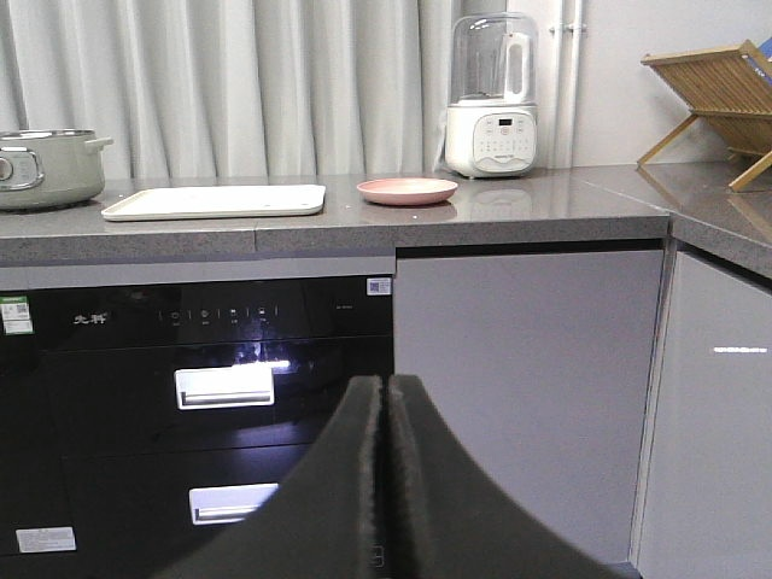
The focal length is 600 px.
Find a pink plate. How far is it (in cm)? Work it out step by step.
Location: (387, 192)
Edges: (362, 193), (455, 190)
Apparent size = √((455 - 362)² + (193 - 190)²) = 93 px
True size ≈ 17.9 cm
Depth = focal length · true size / apparent size = 600 · 17.9 / 93 = 115.5 cm
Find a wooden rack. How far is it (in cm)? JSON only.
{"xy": [725, 83], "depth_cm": 127.1}
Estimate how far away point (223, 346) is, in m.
1.019
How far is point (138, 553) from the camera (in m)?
1.129
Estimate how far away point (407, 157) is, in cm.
157.6
